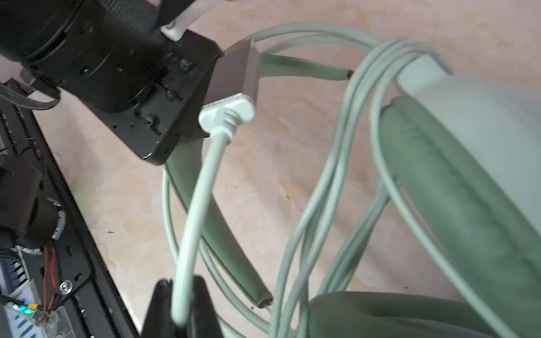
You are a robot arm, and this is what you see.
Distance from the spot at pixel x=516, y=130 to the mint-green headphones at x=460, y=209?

0.031 meters

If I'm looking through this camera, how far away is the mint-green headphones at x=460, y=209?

0.137 meters

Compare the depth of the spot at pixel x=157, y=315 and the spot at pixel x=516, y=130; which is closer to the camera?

the spot at pixel x=157, y=315

